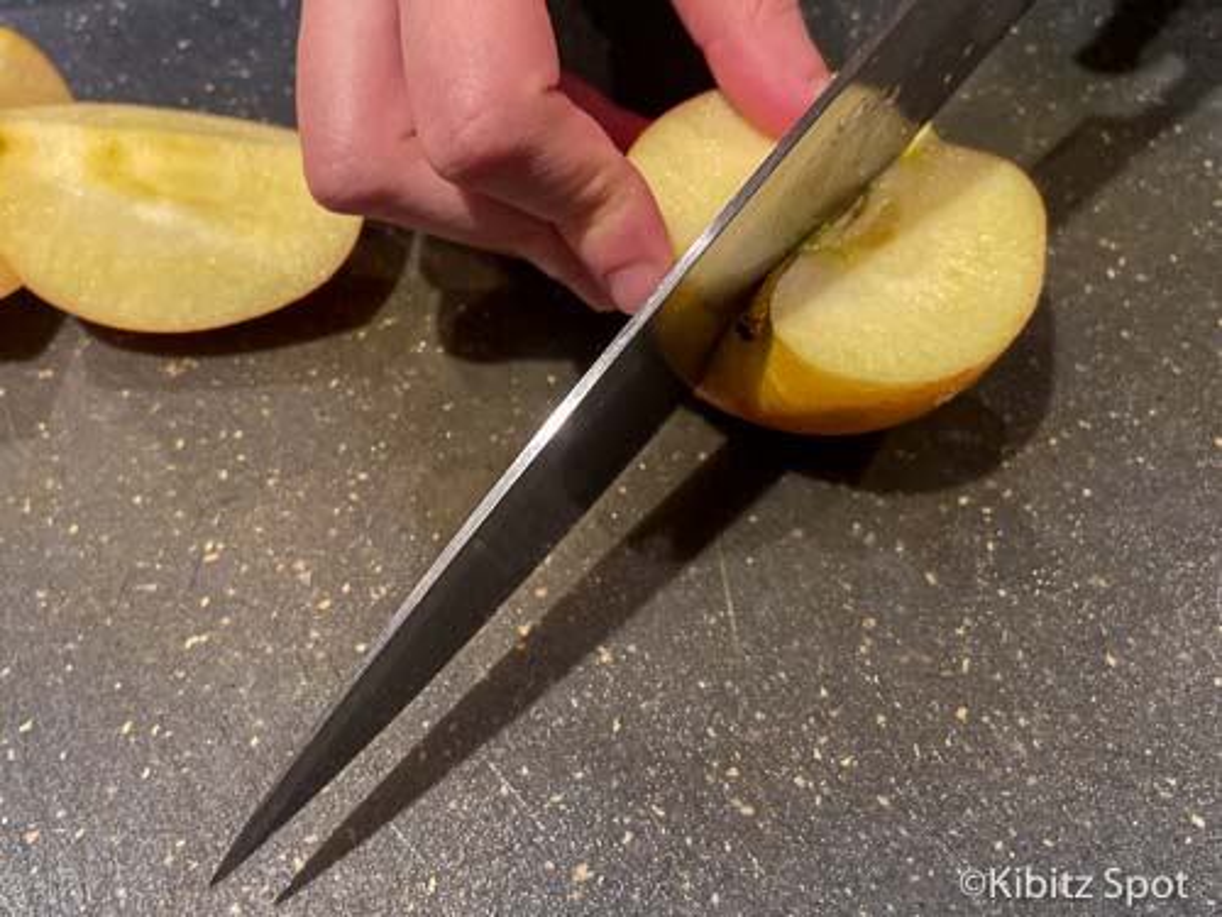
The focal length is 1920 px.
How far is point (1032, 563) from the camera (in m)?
0.365
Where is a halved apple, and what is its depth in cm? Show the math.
Pixel: (861, 279)
Endpoints: (670, 231), (1027, 319)
Apparent size = √((1027 - 670)² + (319 - 231)²) = 368 px
Real size ≈ 6.8 cm
Depth = focal length × real size / apparent size = 1920 × 6.8 / 368 = 35.5 cm
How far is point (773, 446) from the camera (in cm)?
37.8
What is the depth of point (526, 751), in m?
0.356
